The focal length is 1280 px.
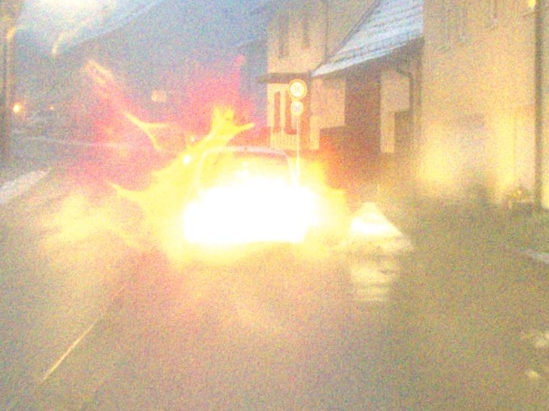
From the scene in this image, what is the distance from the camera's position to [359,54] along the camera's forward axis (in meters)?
40.2

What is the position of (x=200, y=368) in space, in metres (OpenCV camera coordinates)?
(-0.50, 1.04, 8.69)

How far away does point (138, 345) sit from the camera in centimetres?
960

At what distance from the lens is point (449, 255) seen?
17.4 meters

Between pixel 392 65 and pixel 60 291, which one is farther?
pixel 392 65

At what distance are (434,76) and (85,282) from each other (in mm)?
16603

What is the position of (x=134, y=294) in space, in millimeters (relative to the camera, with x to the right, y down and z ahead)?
(-1371, 834, 12657)

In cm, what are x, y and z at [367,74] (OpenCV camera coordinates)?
(292, -389, 4005)

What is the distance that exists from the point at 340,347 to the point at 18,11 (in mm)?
41694

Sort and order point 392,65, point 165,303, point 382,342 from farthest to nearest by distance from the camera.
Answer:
point 392,65 → point 165,303 → point 382,342

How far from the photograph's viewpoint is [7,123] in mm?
49202

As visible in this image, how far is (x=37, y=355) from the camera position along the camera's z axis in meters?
9.09

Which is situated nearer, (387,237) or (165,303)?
(165,303)

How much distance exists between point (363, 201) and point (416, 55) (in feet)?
41.5

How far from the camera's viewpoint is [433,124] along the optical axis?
97.4 ft

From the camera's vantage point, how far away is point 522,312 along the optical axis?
1147cm

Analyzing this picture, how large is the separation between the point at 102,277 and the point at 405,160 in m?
19.5

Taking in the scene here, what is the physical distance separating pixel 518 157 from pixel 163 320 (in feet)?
47.0

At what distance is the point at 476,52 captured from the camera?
83.6 ft

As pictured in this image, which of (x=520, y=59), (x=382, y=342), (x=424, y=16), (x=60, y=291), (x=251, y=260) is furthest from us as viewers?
(x=424, y=16)

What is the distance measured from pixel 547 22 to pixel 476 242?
4.39 meters

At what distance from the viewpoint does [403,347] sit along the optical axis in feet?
31.7
